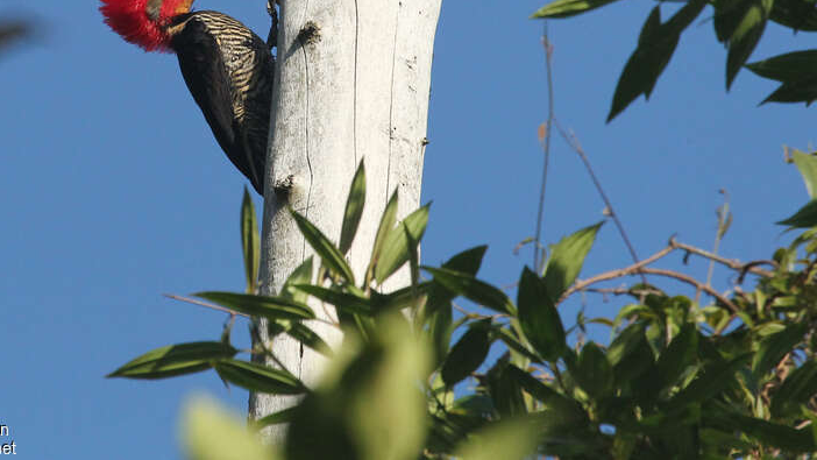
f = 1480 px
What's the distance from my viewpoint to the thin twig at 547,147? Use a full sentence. Relative to the camera, the thin twig at 547,147 sits at a depth of 117cm.
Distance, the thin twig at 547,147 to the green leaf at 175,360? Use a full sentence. The straight-line distance between the thin twig at 547,147 and the green leaf at 175,360 is 34cm.
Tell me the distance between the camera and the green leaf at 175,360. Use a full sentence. Judging by eye, the green leaf at 175,360 is 107cm from the camera.
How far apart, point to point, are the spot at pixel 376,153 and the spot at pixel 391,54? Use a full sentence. Between the spot at pixel 376,153 and the spot at pixel 391,54, the distance is 9cm.
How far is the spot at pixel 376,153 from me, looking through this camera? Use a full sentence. From the lens, the spot at pixel 376,153 is about 126cm away.
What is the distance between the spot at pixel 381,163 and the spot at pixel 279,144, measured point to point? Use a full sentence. The actual distance between the spot at pixel 381,163 and the spot at pixel 279,144 is close to 9cm.
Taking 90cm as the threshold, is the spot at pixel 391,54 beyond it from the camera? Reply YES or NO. YES
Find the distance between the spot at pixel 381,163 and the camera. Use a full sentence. The image puts the spot at pixel 381,163 at a depth of 126cm.
